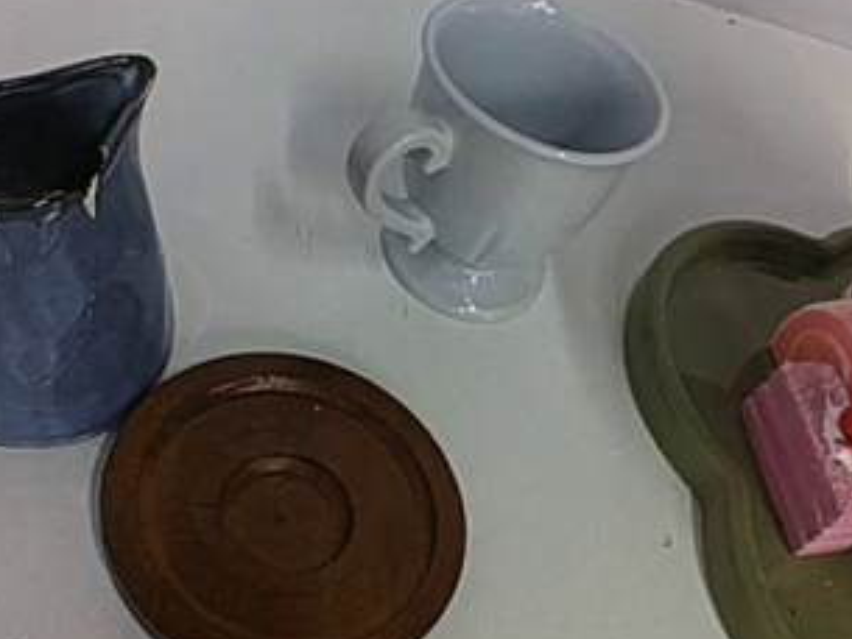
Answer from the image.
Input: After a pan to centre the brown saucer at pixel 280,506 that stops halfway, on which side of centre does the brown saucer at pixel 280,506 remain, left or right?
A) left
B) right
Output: A
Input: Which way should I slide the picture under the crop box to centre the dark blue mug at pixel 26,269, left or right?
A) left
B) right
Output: B
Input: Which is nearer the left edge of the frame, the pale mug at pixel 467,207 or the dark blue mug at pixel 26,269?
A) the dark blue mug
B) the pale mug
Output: A
